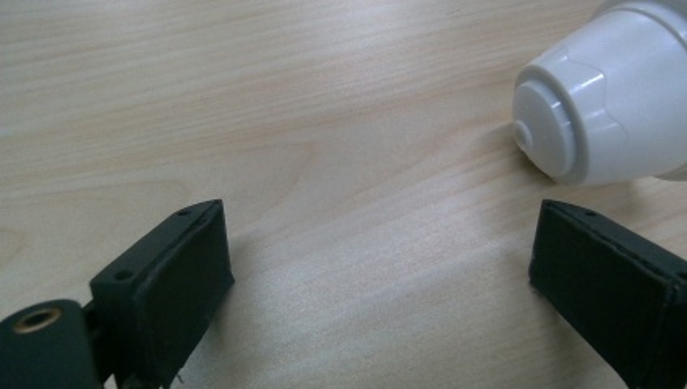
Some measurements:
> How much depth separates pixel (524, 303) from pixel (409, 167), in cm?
2.0
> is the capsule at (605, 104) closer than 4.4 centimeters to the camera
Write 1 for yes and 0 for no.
0
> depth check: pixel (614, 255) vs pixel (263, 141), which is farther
pixel (263, 141)
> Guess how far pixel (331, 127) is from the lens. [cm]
13.4
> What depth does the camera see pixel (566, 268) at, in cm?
8.1
